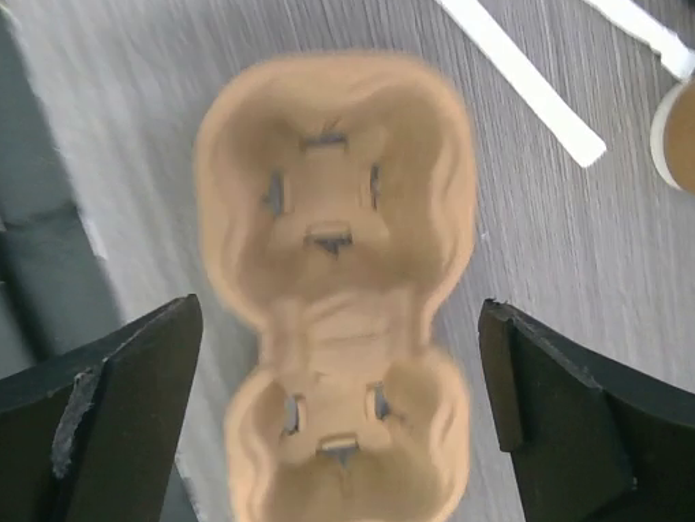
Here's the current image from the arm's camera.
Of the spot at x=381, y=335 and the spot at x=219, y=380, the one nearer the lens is the spot at x=381, y=335.
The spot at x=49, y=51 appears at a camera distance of 8.1 inches.
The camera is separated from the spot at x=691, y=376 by 12.7 inches.
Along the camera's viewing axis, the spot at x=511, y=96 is 9.9 inches out.
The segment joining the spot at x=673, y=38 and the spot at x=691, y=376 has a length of 7.7 inches.
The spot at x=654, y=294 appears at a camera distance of 11.8 inches.
